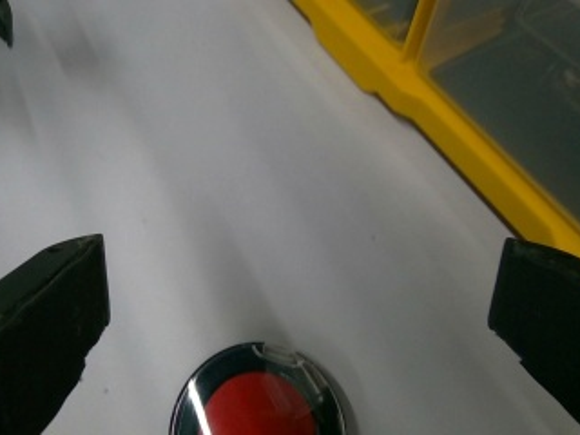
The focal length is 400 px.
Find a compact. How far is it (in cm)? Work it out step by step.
Pixel: (258, 392)
Endpoints: (183, 388), (330, 388)
Apparent span = 330 - 183 = 147 px
True span: about 5.4 cm
Distance from the camera = focal length * true span / apparent span = 400 * 5.4 / 147 = 14.7 cm
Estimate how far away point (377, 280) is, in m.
0.168
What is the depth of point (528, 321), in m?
0.080
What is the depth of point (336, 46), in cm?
21.7
